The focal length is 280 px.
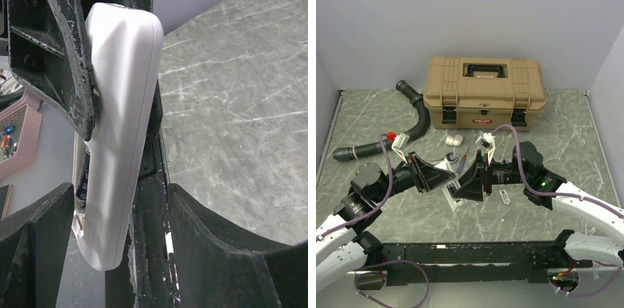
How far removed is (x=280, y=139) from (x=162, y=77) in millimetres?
278

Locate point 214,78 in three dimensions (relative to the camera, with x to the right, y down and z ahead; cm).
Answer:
(10.6, -13.5, 50.3)

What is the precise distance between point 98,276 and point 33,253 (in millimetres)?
376

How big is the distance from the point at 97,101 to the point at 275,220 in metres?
0.306

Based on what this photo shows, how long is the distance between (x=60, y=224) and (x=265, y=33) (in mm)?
499

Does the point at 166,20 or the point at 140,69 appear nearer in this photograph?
the point at 140,69

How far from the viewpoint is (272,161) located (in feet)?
1.251

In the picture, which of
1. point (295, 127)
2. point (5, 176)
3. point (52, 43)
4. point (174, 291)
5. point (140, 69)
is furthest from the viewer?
point (5, 176)

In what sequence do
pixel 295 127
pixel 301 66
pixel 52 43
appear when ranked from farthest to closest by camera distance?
pixel 301 66
pixel 295 127
pixel 52 43

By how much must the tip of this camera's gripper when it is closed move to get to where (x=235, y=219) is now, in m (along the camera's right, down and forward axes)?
(0.122, 0.067, 0.221)

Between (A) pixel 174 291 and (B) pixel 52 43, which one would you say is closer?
(B) pixel 52 43

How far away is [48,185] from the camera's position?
0.592 metres

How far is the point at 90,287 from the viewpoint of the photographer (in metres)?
0.421

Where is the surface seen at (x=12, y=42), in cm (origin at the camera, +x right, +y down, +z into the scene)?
(-7.4, -5.8, 13.9)

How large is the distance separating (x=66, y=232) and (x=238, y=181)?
0.307 m

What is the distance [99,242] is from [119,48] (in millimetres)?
93

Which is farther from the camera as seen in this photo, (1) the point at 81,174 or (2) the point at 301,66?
(2) the point at 301,66

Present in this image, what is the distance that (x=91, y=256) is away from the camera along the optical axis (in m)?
0.147

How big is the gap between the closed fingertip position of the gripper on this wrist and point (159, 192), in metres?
0.298

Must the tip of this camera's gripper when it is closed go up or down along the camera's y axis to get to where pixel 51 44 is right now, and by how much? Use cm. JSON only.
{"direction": "up", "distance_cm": 6.9}

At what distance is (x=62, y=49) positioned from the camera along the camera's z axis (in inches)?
4.64

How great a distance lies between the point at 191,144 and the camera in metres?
0.459

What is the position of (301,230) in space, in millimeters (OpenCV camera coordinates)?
(165, 86, 328)

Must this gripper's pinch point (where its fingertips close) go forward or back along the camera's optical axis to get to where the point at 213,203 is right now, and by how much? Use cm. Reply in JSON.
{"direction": "forward", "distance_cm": 24.6}

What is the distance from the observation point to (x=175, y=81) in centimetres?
55.0

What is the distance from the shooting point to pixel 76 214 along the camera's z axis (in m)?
0.154

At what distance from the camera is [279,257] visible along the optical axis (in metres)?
0.043
